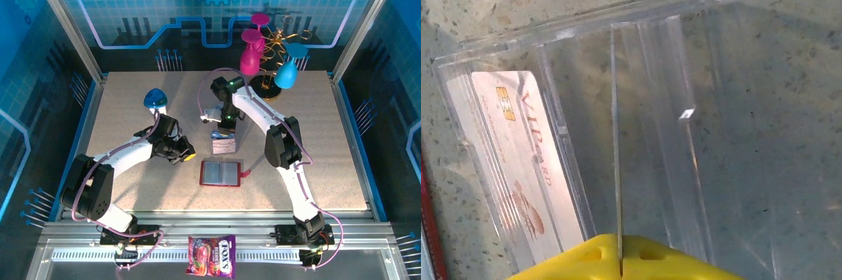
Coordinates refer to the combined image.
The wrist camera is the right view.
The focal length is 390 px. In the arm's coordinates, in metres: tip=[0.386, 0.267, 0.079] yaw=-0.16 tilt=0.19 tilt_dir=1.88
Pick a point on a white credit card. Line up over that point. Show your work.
White credit card: pixel (520, 156)
Where the gripper would land: (635, 153)
Offset right in the image: about -0.045 m
Offset up in the image: about 0.000 m
Image right, in the arm's axes = (cos(yaw), sin(yaw)) = (cos(-0.16), sin(-0.16)) = (0.987, -0.159)
Image up, in the arm's axes = (-sin(yaw), cos(yaw)) = (0.159, 0.987)
Move = offset right * image right + offset up * image up = -0.045 * (0.987, -0.159) + 0.000 * (0.159, 0.987) = (-0.044, 0.007) m
Goal = tip + move = (0.386, 0.267) + (-0.044, 0.007) = (0.342, 0.274) m
Distance to move = sqrt((-0.044)^2 + 0.007^2) = 0.045 m
Lined up before the move (within 0.02 m)? 0.045 >= 0.02, so no
